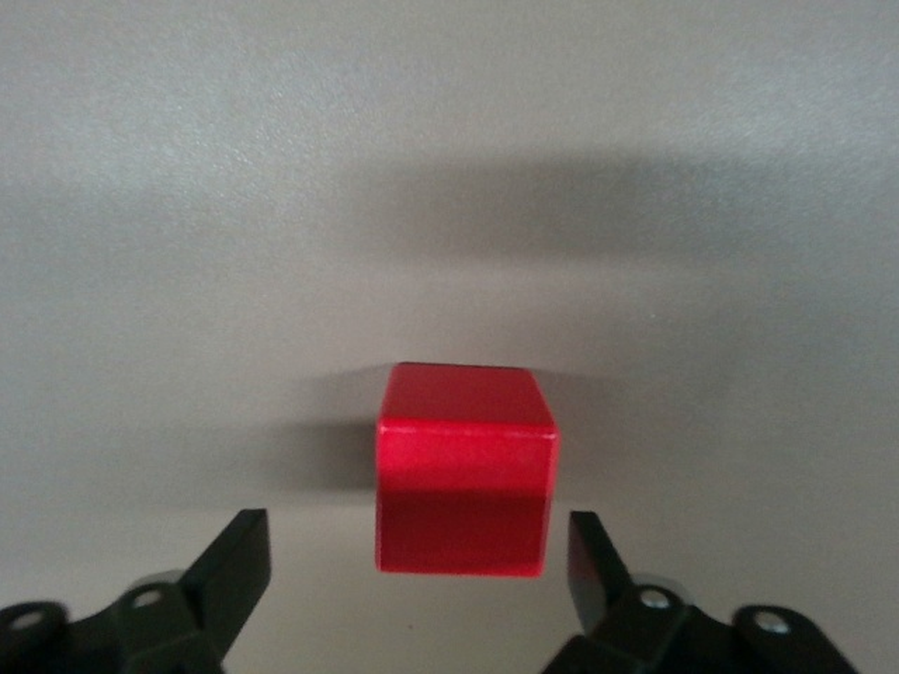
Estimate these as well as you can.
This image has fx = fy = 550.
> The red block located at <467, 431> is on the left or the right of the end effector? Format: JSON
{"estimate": "right"}
